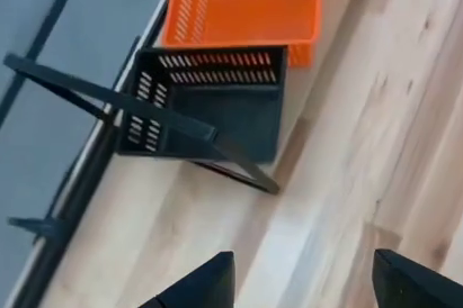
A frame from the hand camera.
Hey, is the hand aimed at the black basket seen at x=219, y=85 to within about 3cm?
no
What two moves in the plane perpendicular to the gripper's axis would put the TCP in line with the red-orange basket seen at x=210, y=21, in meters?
0.079m to the left; 0.110m up
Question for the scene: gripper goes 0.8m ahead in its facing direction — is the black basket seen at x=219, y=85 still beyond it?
no
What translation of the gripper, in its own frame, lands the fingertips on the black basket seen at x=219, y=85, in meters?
0.066m to the left; 0.041m up; 0.319m forward
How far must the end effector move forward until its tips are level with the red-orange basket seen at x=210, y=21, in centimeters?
approx. 36.4cm
